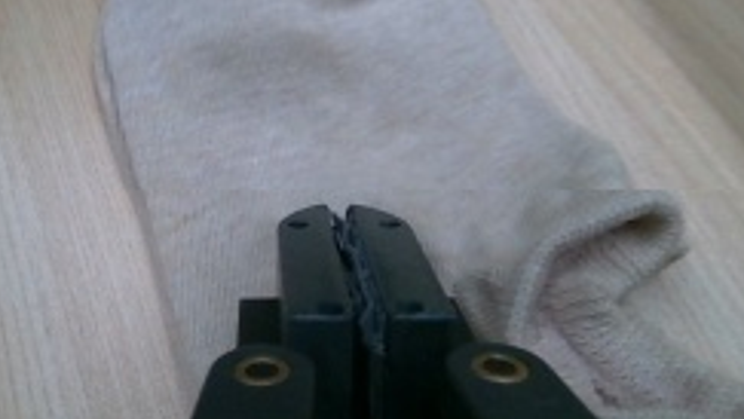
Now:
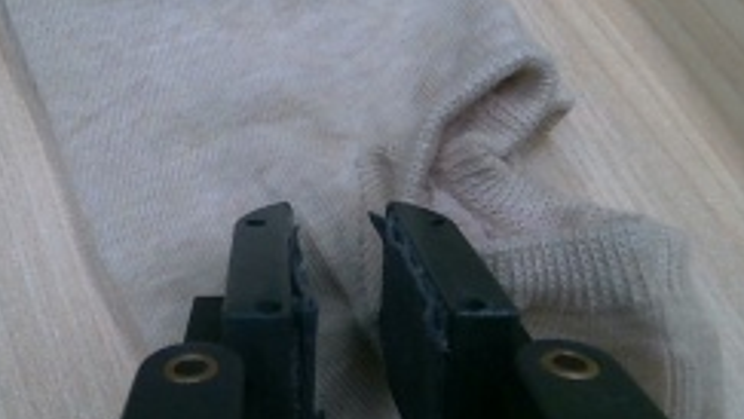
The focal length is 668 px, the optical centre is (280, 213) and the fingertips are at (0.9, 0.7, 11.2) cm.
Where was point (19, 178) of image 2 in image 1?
[105, 269]
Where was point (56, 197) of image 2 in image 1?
[143, 290]
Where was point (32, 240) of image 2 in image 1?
[117, 331]
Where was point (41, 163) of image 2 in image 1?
[131, 256]
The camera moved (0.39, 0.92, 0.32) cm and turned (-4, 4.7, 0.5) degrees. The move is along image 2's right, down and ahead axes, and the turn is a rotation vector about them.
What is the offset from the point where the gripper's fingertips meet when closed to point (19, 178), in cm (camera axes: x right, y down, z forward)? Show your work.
In image 1: (105, 269)
Lens distortion: small
With the camera's turn undone = (105, 269) rotated by (4, -4.7, -0.5) degrees = (46, 225)
Disparity in y = 225 - 178 = 47 px
Pixels from centre = 225 - 213 = 12 px
Depth = (focal length · move down - pixels from centre · move ahead) / disparity = (668 · 0.92 - 12 · 0.32) / 47 = (614.56 - 3.84) / 47 = 610.72 / 47 = 13.0 cm
Right of the camera = (x - centre x) · depth / focal length = (19 - 280) · 13.0 / 668 = -5.1 cm
Down from the camera = (y - centre y) · depth / focal length = (178 - 213) · 13.0 / 668 = -0.7 cm
From the fingertips = (right, down, depth) - fingertips = (-5.1, -0.7, 13.0) - (0.9, 0.7, 11.2) = (-6.0, -1.4, 1.8) cm
Between the fingers? no
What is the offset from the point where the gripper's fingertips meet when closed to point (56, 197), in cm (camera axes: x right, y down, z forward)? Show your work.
In image 1: (143, 290)
Lens distortion: small
With the camera's turn undone = (143, 290) rotated by (4, -4.7, -0.5) degrees = (86, 246)
Disparity in y = 246 - 197 = 49 px
Pixels from centre = 246 - 213 = 33 px
Depth = (focal length · move down - pixels from centre · move ahead) / disparity = (668 · 0.92 - 33 · 0.32) / 49 = (614.56 - 10.56) / 49 = 604 / 49 = 12.3 cm
Right of the camera = (x - centre x) · depth / focal length = (56 - 280) · 12.3 / 668 = -4.1 cm
Down from the camera = (y - centre y) · depth / focal length = (197 - 213) · 12.3 / 668 = -0.3 cm
From the fingertips = (right, down, depth) - fingertips = (-4.1, -0.3, 12.3) - (0.9, 0.7, 11.2) = (-5.0, -1.0, 1.1) cm
Between the fingers? no
